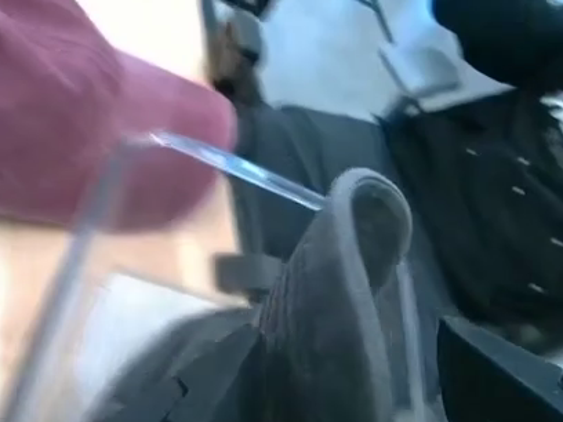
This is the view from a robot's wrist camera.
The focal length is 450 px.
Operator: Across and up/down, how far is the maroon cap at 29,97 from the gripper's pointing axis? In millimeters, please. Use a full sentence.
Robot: To line the gripper up with the maroon cap at 29,97 in its own frame, it should move 146 millimetres left and 53 millimetres up.
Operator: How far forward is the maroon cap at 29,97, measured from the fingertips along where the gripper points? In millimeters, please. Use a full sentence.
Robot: Only counting the approach direction, the maroon cap at 29,97 is forward of the fingertip plane by 132 millimetres.
